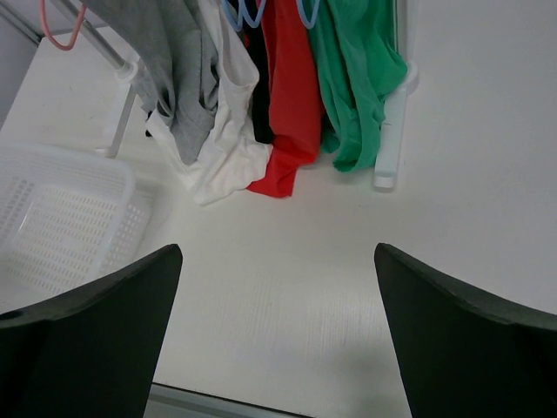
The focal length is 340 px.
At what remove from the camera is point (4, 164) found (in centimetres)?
59.8

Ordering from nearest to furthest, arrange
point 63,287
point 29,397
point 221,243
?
point 29,397
point 221,243
point 63,287

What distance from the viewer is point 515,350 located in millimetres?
62

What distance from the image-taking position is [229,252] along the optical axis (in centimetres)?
50.4

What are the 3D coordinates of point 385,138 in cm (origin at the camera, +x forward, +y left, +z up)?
(47.5, -14.9, 10.6)

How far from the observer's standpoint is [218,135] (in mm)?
505

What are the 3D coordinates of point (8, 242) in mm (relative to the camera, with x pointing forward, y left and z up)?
(620, 500, -54)

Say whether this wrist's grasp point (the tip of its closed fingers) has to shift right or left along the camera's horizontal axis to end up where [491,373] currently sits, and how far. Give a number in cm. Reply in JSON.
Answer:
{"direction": "right", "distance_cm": 4.5}

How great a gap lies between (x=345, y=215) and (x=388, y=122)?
148mm

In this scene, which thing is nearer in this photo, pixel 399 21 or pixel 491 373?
pixel 491 373

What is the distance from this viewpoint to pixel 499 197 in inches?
16.87

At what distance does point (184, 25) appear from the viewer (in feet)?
1.62

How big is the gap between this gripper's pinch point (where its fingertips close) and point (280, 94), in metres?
0.26

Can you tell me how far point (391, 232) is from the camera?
450mm

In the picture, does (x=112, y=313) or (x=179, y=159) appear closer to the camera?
(x=112, y=313)

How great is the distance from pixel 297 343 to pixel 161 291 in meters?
0.34

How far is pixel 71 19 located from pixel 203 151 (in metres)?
0.31

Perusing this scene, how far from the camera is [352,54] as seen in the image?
325 millimetres

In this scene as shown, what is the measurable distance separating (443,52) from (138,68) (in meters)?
0.56

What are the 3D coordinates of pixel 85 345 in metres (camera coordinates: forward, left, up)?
(0.080, 0.046, -0.031)

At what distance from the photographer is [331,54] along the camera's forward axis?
12.07 inches

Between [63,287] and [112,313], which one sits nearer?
[112,313]

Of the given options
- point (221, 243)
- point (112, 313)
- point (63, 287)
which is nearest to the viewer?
point (112, 313)

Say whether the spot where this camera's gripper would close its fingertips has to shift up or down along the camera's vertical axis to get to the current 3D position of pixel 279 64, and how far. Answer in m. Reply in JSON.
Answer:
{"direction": "up", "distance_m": 0.158}

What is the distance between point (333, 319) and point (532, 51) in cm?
47.0

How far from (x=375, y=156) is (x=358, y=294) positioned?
0.18m

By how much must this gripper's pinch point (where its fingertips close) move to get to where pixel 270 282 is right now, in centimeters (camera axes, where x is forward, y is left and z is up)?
(32.3, 1.1, -7.8)
